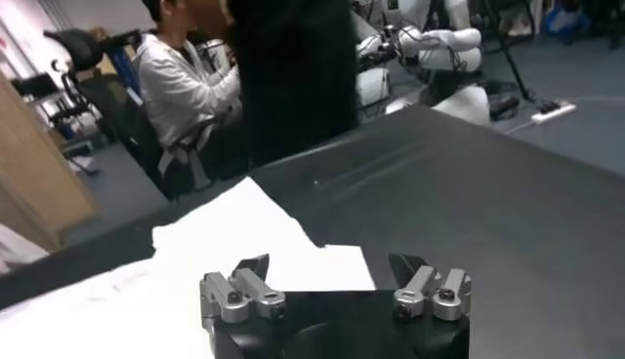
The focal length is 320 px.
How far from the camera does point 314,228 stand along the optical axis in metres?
0.38

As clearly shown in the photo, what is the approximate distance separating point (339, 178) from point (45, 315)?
372mm

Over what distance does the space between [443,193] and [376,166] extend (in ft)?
0.35

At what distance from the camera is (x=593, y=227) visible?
0.31m

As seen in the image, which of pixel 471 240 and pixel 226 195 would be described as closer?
pixel 471 240

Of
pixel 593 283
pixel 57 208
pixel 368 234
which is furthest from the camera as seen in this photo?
pixel 57 208

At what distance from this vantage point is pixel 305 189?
1.467 feet

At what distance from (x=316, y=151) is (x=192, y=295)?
0.29 m

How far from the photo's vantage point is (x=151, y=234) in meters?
0.43

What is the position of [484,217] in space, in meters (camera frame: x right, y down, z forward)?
(0.185, 0.035, 0.348)

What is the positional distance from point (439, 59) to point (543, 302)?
141.7cm

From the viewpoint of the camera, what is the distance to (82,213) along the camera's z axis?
87.53 inches

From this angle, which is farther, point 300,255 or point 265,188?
point 265,188

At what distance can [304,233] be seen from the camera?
1.230 feet

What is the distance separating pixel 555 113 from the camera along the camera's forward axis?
1.96 metres

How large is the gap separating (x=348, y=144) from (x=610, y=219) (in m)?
0.33

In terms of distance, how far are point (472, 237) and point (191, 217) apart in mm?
348

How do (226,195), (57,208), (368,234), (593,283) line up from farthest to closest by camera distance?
(57,208)
(226,195)
(368,234)
(593,283)

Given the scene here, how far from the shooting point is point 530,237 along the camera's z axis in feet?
1.04

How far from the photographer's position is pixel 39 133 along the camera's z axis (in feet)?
6.75

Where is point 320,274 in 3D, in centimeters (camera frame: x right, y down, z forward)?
(0.6, 8.9, 32.2)

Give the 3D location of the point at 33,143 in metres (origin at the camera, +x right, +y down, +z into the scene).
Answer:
(-1.799, -0.265, 2.040)
